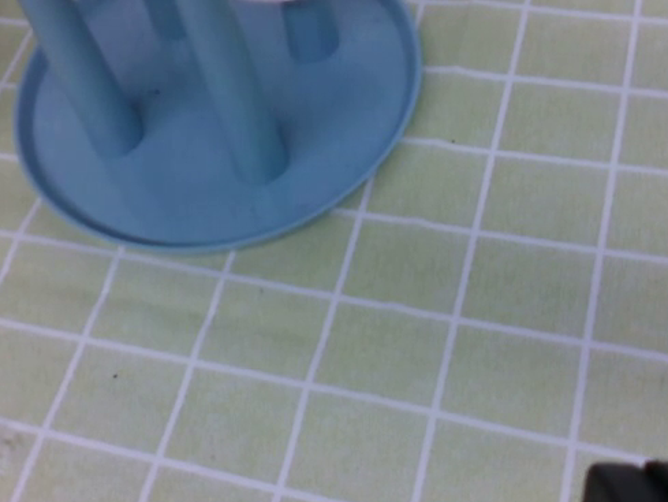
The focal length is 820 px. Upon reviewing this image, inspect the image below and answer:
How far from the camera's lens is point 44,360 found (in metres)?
0.334

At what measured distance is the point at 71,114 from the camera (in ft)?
1.300

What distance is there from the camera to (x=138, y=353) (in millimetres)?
331

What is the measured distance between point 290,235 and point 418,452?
0.355 ft

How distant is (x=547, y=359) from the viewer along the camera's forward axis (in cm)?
31.7

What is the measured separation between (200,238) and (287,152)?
0.188 feet

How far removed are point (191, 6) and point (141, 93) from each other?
12.2 centimetres

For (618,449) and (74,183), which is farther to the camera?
(74,183)

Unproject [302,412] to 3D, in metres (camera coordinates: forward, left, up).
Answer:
(0.313, 0.012, -0.062)

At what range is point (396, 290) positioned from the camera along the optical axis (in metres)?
0.338

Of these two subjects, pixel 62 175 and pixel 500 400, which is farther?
pixel 62 175

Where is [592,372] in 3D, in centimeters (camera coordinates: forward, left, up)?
(31.3, -9.7, -4.6)

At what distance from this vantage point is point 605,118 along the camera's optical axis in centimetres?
37.4

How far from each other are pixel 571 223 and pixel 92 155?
21.6 centimetres

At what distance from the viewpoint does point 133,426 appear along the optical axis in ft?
1.036

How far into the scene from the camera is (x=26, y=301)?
1.145 ft

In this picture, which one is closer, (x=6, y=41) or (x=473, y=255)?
(x=473, y=255)

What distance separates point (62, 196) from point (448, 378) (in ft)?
0.627

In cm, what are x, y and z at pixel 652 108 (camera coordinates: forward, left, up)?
(37.4, -13.9, 6.2)

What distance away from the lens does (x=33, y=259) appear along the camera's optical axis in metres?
0.360

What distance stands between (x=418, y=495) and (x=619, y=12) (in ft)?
0.823
